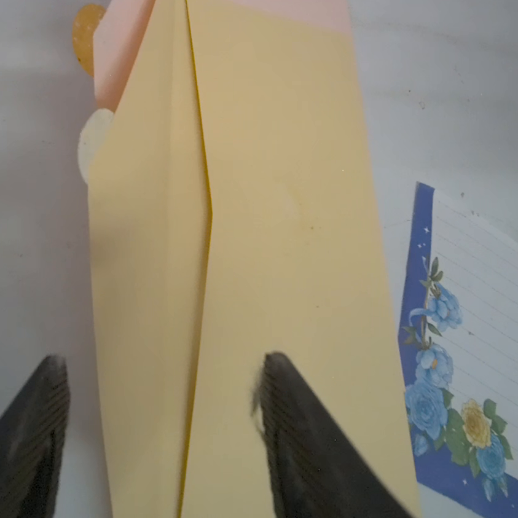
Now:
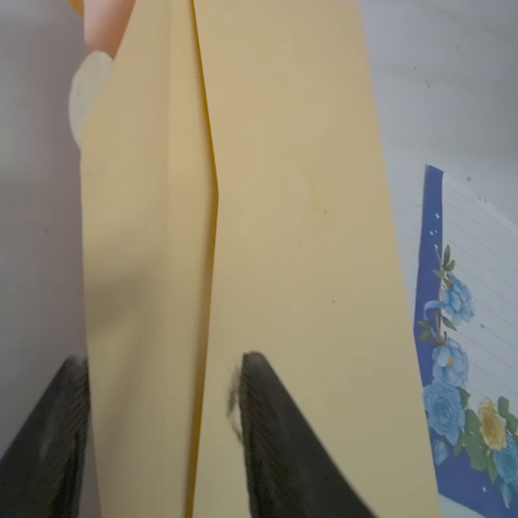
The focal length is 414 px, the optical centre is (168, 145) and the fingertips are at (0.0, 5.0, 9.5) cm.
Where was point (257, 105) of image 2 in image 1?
[251, 135]
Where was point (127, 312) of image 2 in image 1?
[126, 320]
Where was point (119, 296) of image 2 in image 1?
[119, 305]
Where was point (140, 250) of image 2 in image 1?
[141, 264]
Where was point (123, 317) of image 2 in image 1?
[122, 324]
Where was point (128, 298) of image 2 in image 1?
[128, 308]
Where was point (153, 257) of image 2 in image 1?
[152, 271]
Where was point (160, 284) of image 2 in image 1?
[158, 297]
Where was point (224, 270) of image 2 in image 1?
[218, 281]
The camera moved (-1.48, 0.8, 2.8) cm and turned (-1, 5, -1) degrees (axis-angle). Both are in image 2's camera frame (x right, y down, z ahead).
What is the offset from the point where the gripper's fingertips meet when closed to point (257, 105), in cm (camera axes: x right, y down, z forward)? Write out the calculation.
In image 1: (251, 135)
Lens distortion: small
Without the rotation = (251, 135) rotated by (1, -5, 1) degrees = (214, 129)
Shift in x = 214 - 257 = -43 px
Pixels from centre = 214 - 168 = 46 px
Depth = (focal length × move right - pixels from centre × move ahead) / shift = (414 × (-1.48) - 46 × 2.8) / (-43) = (-612.72 - 128.8) / (-43) = -741.52 / (-43) = 17.2 cm
Right of the camera = (x - centre x) × depth / focal length = (257 - 168) × 17.2 / 414 = 3.7 cm
Down from the camera = (y - centre y) × depth / focal length = (105 - 145) × 17.2 / 414 = -1.7 cm
From the fingertips = (right, down, depth) - fingertips = (3.7, -1.7, 17.2) - (0.0, 5.0, 9.5) = (3.7, -6.7, 7.7) cm
Between the fingers? no
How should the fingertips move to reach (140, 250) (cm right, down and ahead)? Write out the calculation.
In image 1: (141, 264)
Lens distortion: small
Without the rotation = (141, 264) rotated by (1, -5, 1) degrees = (103, 257)
Shift in x = 103 - 140 = -37 px
Pixels from centre = 103 - 168 = -65 px
Depth = (focal length × move right - pixels from centre × move ahead) / shift = (414 × (-1.48) - (-65) × 2.8) / (-37) = (-612.72 - (-182)) / (-37) = -430.72 / (-37) = 11.6 cm
Right of the camera = (x - centre x) × depth / focal length = (140 - 168) × 11.6 / 414 = -0.8 cm
Down from the camera = (y - centre y) × depth / focal length = (250 - 145) × 11.6 / 414 = 2.9 cm
From the fingertips = (right, down, depth) - fingertips = (-0.8, 2.9, 11.6) - (0.0, 5.0, 9.5) = (-0.8, -2.1, 2.1) cm
Between the fingers? no
